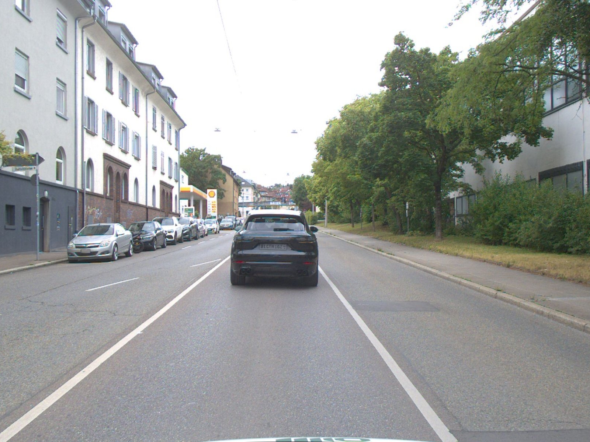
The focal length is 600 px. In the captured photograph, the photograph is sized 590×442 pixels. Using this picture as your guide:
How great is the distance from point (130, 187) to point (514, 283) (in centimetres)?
3286

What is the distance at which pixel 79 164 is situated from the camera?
101 feet

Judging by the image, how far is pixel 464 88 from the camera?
16.2 metres

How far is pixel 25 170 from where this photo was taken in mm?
21650

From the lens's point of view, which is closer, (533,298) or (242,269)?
(533,298)

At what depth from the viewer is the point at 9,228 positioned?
2275cm

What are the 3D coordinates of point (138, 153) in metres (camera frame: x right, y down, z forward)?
(-11.57, -4.78, 44.05)

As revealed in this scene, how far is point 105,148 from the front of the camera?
3538cm

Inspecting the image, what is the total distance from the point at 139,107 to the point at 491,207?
28452mm

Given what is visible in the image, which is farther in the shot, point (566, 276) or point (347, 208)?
point (347, 208)

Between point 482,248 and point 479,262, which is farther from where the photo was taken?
point 482,248

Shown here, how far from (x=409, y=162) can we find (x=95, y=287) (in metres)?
17.9

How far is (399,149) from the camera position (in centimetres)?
3155

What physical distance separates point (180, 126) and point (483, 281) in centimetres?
5115

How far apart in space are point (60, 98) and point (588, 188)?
2361 cm

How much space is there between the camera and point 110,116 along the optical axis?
121ft

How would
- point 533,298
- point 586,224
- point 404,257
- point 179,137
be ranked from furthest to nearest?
point 179,137 > point 404,257 > point 586,224 > point 533,298

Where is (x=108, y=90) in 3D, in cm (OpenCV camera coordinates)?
(-1133, -754, 3604)

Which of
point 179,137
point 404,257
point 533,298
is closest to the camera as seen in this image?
point 533,298

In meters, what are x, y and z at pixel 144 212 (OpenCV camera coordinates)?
(-11.46, -0.61, 45.37)

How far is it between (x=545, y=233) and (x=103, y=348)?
682 inches

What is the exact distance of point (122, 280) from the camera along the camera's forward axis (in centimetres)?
1471

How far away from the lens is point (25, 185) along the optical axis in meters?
24.2
